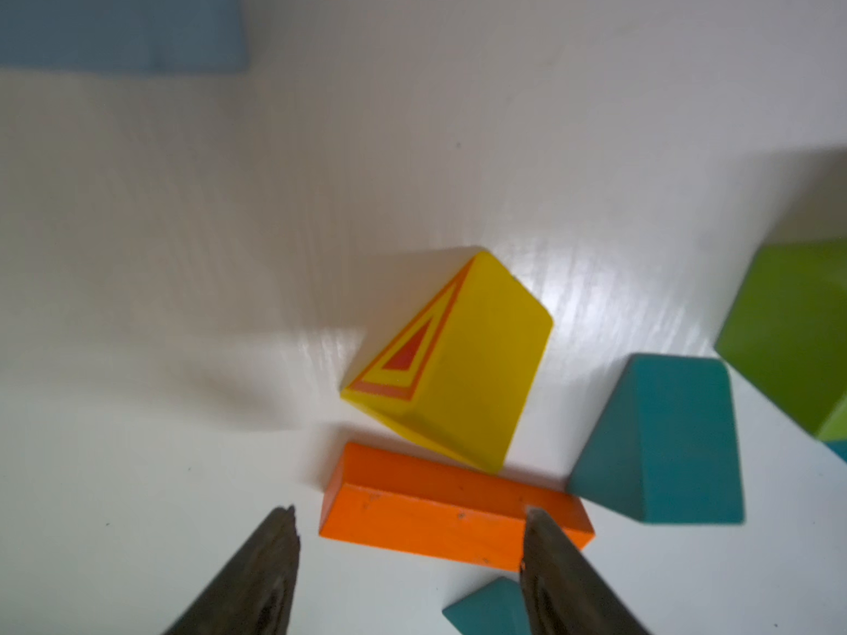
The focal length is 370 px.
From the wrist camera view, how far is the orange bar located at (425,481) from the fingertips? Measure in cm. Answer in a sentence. Right now, the orange bar located at (425,481) is 2.0 centimetres from the gripper tips.
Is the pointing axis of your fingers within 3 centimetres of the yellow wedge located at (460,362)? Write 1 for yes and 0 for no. 0
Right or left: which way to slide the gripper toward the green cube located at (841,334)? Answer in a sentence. Aligning the TCP with the green cube located at (841,334) requires a shift to the right.
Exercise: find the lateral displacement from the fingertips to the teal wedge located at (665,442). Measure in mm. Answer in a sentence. The lateral shift required before the jaws line up with the teal wedge located at (665,442) is 68 millimetres right.
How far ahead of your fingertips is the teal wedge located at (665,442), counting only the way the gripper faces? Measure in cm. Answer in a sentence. The teal wedge located at (665,442) lies ahead of the gripper tips, along the gripper axis, by 1.2 centimetres.
